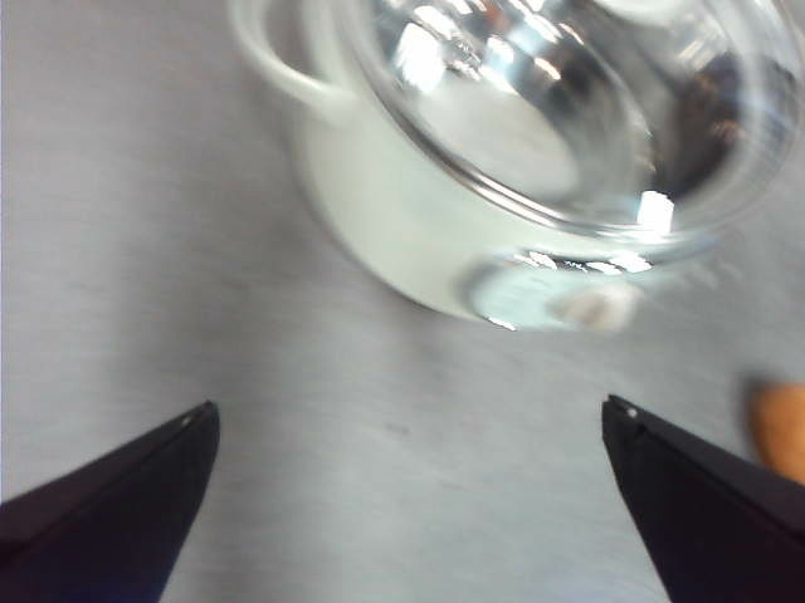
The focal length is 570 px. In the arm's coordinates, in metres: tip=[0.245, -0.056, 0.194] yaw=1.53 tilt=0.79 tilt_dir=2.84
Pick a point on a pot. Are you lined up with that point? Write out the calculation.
Pot: at (503, 165)
Going straight down, the gripper lands at: (321, 487)
Error right in the image ≈ 0.109 m
Error up in the image ≈ 0.209 m
Image right, in the arm's axes = (cos(yaw), sin(yaw)) = (cos(1.53), sin(1.53)) = (0.041, 0.999)
Image up, in the arm's axes = (-sin(yaw), cos(yaw)) = (-0.999, 0.041)
Move = error right · image right + error up · image up = 0.109 · (0.041, 0.999) + 0.209 · (-0.999, 0.041) = (-0.204, 0.117) m
New position = tip + move = (0.245, -0.056) + (-0.204, 0.117) = (0.041, 0.061) m
Distance to move = √((-0.204)² + 0.117²) = 0.235 m
Lined up (within 0.02 m)? 0.235 ≥ 0.02, so no
